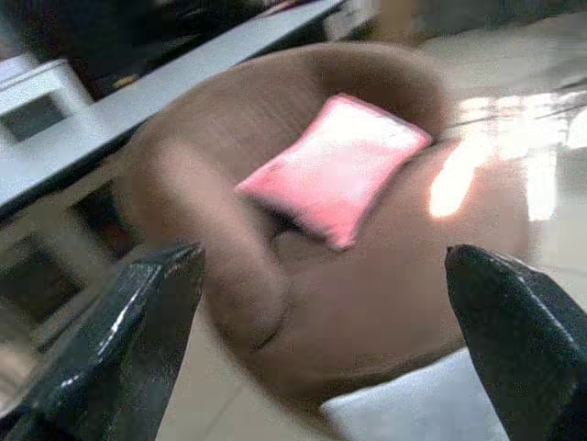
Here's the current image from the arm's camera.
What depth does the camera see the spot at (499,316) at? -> Looks like 7.9 cm.
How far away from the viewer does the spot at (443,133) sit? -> The depth is 95.8 cm.
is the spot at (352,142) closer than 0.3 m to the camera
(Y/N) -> N.
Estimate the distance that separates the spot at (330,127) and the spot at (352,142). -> They're about 7.5 cm apart.
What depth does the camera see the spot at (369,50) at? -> Close to 94.7 cm.
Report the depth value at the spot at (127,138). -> Roughly 87.4 cm from the viewpoint.
